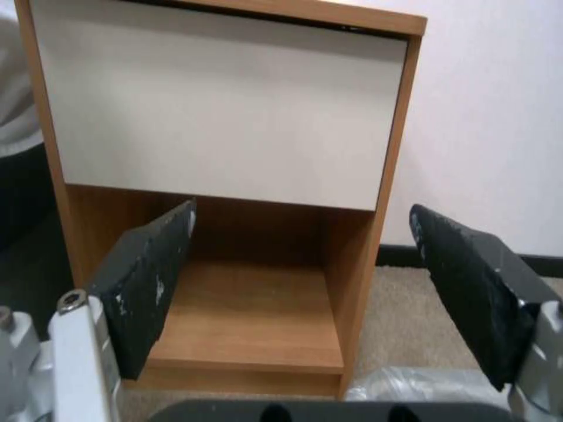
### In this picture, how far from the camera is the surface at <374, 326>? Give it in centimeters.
The surface at <374, 326> appears at a camera distance of 62.9 cm.

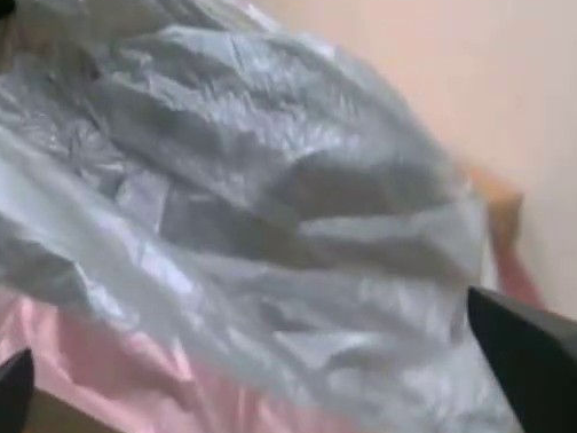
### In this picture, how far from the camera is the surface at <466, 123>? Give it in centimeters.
The surface at <466, 123> appears at a camera distance of 67.2 cm.

